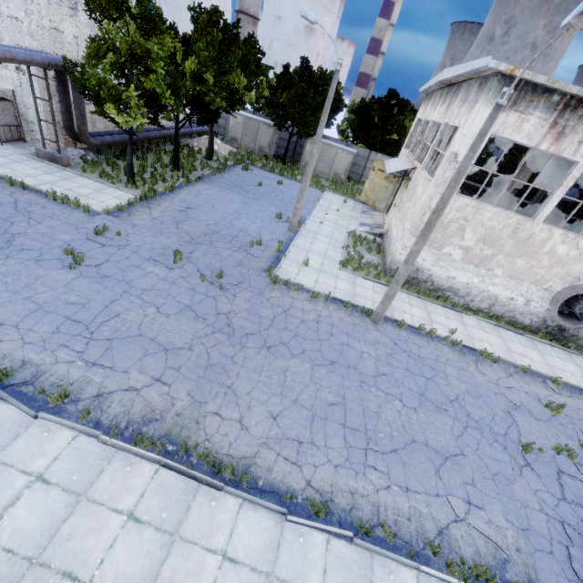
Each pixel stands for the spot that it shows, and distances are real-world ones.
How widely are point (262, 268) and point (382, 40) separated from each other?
94.3 meters

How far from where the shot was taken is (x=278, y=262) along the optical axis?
15102 millimetres

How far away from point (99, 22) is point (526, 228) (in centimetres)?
2247

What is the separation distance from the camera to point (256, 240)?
1583cm

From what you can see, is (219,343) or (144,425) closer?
(144,425)

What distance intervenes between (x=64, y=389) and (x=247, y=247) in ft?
33.5

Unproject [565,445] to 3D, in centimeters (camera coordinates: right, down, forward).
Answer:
(905, 510, 963)

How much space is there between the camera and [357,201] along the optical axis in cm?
2869

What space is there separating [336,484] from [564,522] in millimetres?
6568

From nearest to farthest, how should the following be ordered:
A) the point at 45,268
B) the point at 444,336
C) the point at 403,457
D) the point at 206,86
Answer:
the point at 403,457
the point at 45,268
the point at 444,336
the point at 206,86

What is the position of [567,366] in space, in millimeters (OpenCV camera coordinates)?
(13648, 3722, 14438)

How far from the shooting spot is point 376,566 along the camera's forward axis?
611 cm

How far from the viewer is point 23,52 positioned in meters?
13.8

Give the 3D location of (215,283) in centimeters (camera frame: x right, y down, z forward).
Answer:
(-319, -32, 1222)

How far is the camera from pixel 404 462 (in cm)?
813

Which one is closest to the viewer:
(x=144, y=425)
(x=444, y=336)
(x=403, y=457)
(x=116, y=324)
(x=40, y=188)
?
(x=144, y=425)

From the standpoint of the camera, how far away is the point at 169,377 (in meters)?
8.31

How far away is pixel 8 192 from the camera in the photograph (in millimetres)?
13703

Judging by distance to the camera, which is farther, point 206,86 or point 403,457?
point 206,86

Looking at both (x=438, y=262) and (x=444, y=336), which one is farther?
(x=438, y=262)

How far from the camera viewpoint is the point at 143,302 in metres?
10.4

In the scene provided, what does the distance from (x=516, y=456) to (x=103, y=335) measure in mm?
13445

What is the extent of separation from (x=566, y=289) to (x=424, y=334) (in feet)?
26.3
